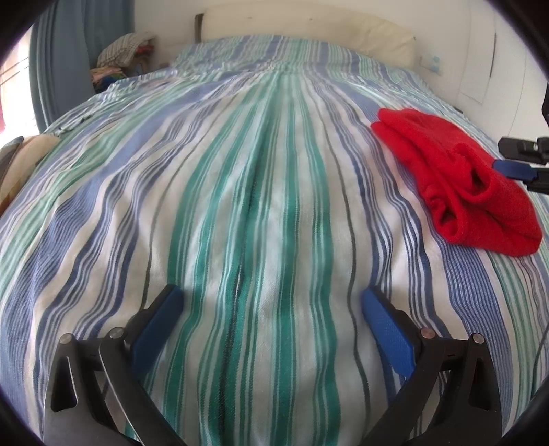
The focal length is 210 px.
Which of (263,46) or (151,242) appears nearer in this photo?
(151,242)

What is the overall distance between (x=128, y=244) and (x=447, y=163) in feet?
0.742

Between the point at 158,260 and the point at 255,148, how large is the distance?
112 mm

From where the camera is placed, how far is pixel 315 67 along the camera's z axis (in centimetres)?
75.7

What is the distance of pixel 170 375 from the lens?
6.1 centimetres

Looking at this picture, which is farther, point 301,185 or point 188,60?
point 188,60

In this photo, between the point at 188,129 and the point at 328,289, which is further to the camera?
the point at 188,129

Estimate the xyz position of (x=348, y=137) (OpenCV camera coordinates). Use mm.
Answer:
(76, -88, 188)

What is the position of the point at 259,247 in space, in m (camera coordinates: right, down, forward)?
(-0.006, 0.010, 0.098)

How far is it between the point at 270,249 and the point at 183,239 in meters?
0.044

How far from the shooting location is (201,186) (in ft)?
0.413

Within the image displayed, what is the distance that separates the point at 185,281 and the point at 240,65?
91.4 cm

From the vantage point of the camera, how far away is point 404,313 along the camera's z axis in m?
0.067

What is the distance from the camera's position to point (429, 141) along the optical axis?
133 millimetres

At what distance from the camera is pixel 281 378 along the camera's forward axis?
6.1 centimetres

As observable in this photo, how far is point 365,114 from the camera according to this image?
249 millimetres

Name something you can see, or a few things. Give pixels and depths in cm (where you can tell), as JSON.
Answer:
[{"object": "red folded garment", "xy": [456, 185]}, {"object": "cream pillow", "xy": [308, 31]}, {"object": "striped bedsheet", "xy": [268, 191], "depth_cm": 12.5}, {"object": "blue curtain", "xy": [65, 58]}]

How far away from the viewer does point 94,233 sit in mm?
100
